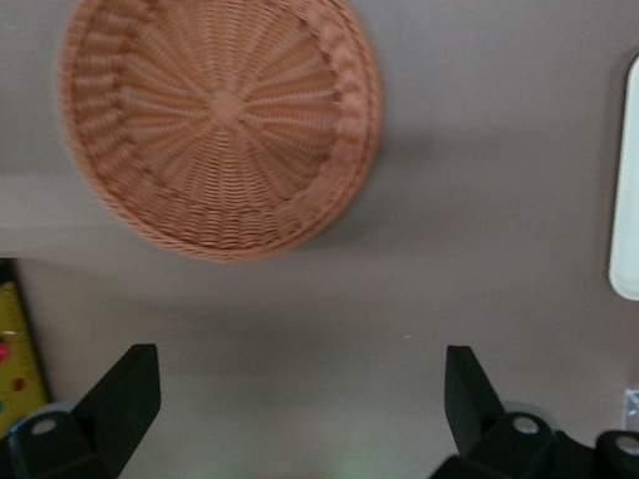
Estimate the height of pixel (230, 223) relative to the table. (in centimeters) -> ~2.5 cm.
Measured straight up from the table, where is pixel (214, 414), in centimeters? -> ~0.0 cm.
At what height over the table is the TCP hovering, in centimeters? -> ~34.6 cm.
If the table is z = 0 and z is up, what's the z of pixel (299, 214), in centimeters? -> ~3.1 cm.
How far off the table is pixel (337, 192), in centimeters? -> ~4.2 cm.
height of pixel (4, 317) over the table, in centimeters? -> ~3.9 cm.
